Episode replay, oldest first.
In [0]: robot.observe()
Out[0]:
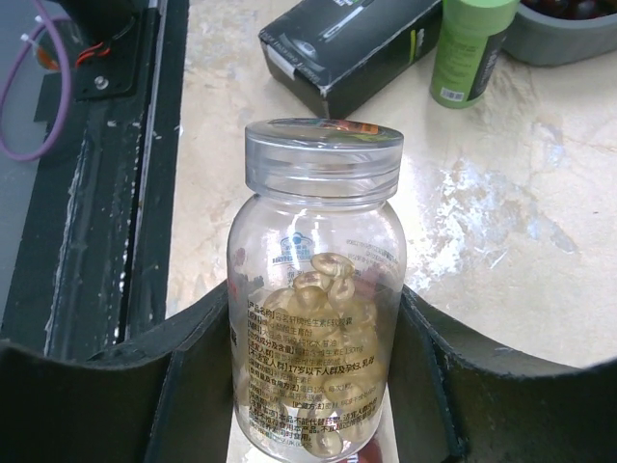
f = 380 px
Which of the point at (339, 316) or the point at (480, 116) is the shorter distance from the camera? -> I'd say the point at (339, 316).
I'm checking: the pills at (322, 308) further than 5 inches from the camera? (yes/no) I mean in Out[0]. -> no
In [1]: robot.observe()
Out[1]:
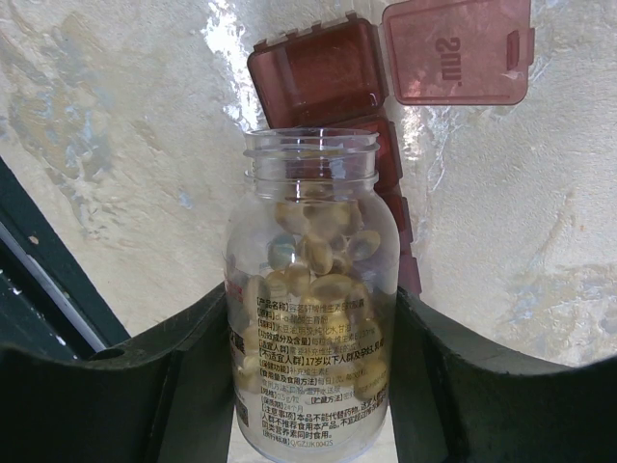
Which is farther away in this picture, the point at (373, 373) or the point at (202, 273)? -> I think the point at (202, 273).
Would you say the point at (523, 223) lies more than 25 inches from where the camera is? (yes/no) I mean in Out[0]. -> no
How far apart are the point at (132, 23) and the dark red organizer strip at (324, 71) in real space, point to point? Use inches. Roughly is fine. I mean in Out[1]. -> About 3 inches apart.
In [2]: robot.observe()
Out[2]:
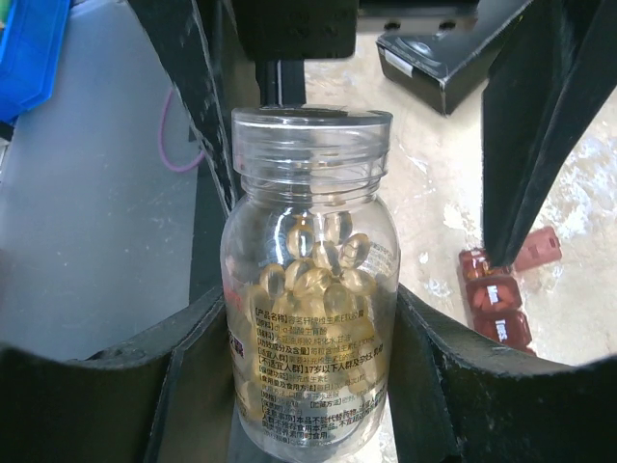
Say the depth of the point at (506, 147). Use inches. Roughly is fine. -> About 5 inches.
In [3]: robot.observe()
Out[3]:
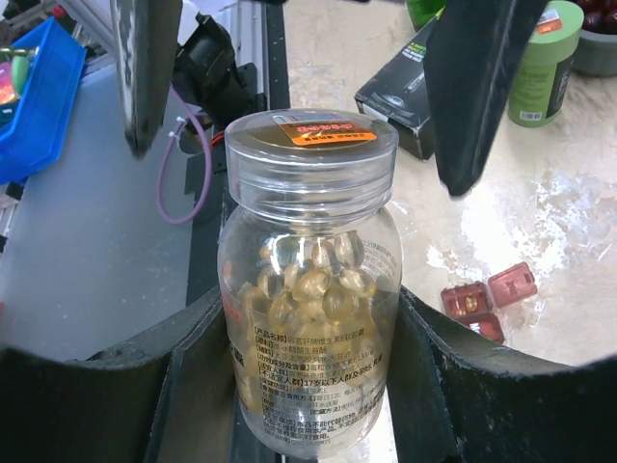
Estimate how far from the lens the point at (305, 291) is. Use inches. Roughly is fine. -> I'd estimate 3 inches.
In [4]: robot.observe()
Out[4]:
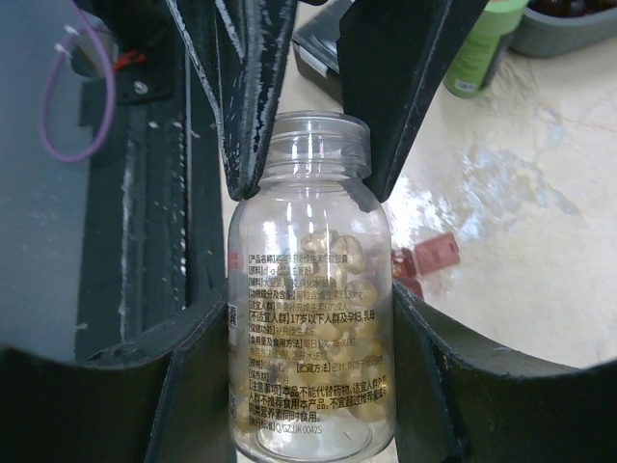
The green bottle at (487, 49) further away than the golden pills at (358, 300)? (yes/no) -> yes
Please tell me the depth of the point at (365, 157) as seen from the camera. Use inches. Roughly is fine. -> Estimated at 5 inches.
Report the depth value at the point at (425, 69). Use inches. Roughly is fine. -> Roughly 4 inches.
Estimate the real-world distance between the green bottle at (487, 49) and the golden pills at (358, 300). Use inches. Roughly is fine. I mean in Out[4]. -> I get 13 inches.
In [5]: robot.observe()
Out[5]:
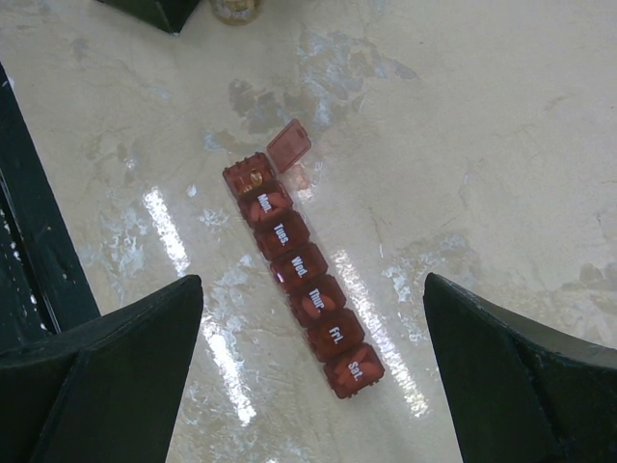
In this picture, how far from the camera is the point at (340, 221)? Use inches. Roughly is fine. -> Looks like 13 inches.
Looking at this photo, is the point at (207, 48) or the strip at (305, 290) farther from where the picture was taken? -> The point at (207, 48) is the more distant one.
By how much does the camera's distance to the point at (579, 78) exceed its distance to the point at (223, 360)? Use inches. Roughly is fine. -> Around 2 inches deeper.
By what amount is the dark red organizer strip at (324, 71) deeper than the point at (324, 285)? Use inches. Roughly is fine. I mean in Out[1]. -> Roughly 1 inch.
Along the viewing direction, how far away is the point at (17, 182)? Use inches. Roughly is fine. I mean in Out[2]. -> The point at (17, 182) sits about 24 inches away.
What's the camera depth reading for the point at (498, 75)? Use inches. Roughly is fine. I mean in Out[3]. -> About 4 inches.
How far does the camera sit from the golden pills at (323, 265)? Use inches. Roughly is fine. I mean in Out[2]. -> It's roughly 4 inches from the lens.
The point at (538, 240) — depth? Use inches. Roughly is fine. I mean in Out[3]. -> About 14 inches.
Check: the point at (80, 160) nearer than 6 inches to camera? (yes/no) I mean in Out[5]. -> no
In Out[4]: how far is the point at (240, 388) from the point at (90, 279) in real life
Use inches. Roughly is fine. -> Around 15 inches, point to point.
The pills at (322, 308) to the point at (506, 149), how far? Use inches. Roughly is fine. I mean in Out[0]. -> The distance is about 12 inches.
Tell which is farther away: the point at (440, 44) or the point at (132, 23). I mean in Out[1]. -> It would be the point at (132, 23).
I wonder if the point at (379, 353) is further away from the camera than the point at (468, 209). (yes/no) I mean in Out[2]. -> no
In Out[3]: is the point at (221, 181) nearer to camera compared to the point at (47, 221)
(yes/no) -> yes
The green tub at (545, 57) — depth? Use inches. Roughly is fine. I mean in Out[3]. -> About 12 inches.
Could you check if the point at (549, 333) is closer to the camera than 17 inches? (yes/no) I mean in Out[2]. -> yes
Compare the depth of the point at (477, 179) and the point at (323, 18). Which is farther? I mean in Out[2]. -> The point at (477, 179), I'd say.
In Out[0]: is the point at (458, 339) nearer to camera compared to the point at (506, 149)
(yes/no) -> yes
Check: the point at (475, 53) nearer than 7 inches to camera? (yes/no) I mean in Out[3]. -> yes
